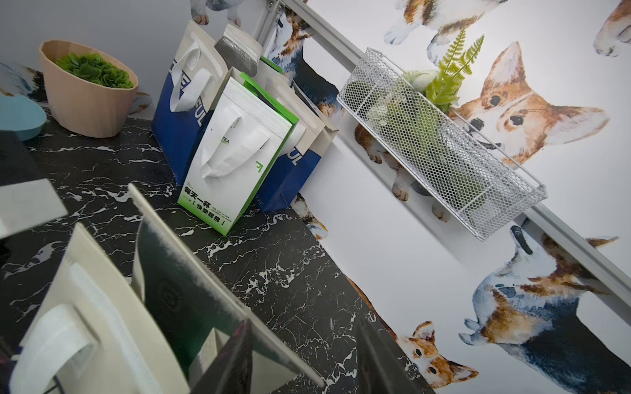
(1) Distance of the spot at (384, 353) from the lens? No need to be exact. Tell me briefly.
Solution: 73 millimeters or so.
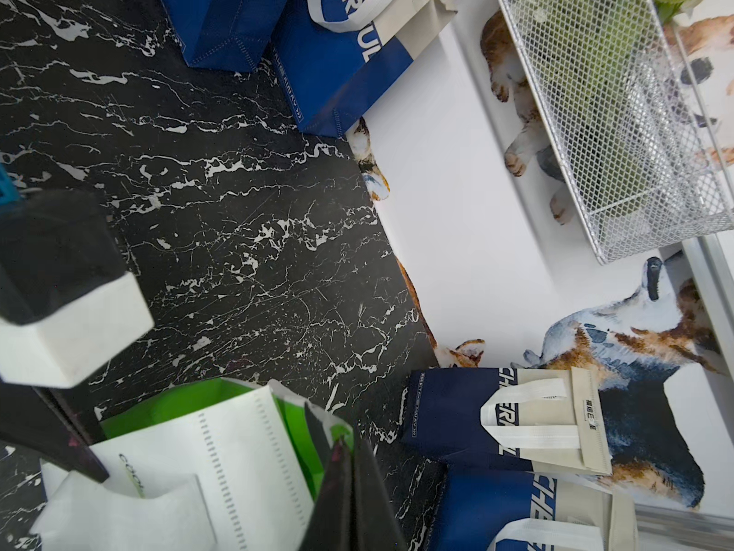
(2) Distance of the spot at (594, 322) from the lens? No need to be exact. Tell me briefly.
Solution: 506 millimeters or so.
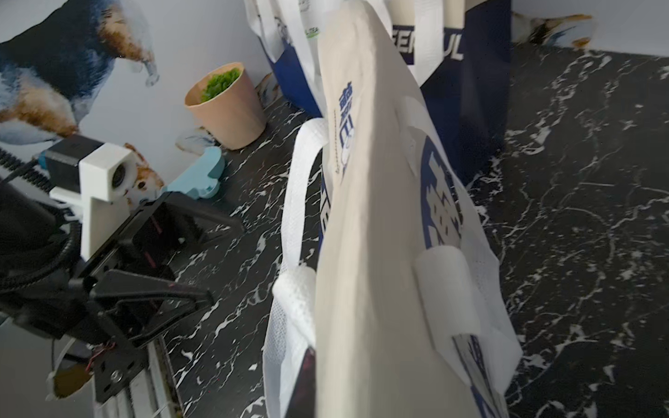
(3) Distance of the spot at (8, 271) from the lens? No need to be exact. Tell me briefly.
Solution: 239 millimeters or so.
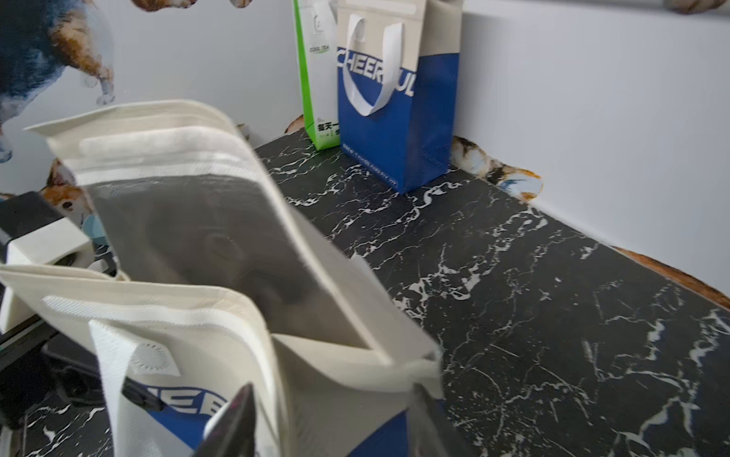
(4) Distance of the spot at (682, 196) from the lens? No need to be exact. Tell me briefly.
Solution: 397 millimeters or so.
